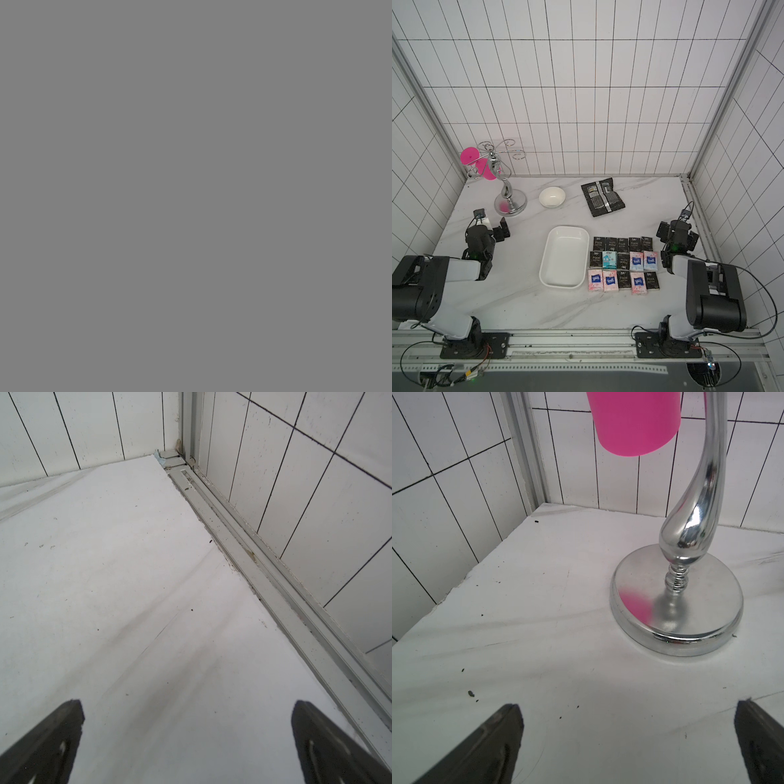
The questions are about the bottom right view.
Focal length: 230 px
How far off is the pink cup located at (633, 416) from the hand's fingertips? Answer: About 192 millimeters.
